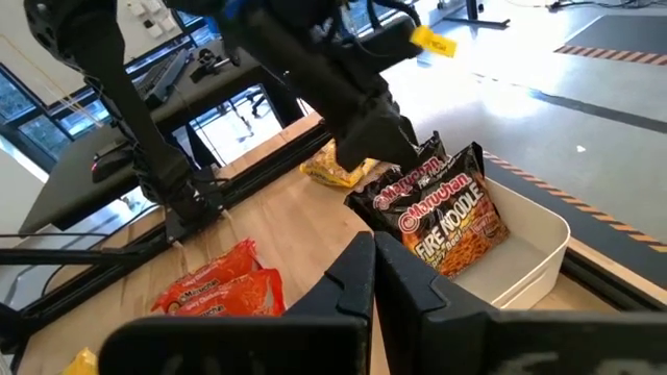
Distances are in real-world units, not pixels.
Question: Calculate the distance from pixel (423,253) to pixel (599,96). Use a full sentence.
Answer: distance from pixel (423,253) to pixel (599,96) is roughly 79.6 inches

Question: What is the distance between pixel (562,76) and pixel (13,332), measured point to point? Use a full sentence.
Answer: The direct distance between pixel (562,76) and pixel (13,332) works out to 102.4 inches.

Question: How far off is pixel (599,96) from whoever took this picture? Use a full sentence.
Answer: The distance from the camera to pixel (599,96) is 70.7 inches.

Question: am i right that pixel (114,51) is further from camera than pixel (345,179)
True or false?
Answer: False.

Question: Compared to pixel (423,253), how much farther from the lens is pixel (13,332)? Use a full sentence.
Answer: With pixel (423,253) set to zero depth, pixel (13,332) sits at 9.3 inches.

Question: Please report the distance between the lens and pixel (562,76). Use a full sentence.
Answer: Pixel (562,76) has a depth from the camera of 80.6 inches.

Question: distance from camera to pixel (300,26)? Use a full sentence.
Answer: From the viewpoint of this photo, pixel (300,26) is 10.3 inches away.

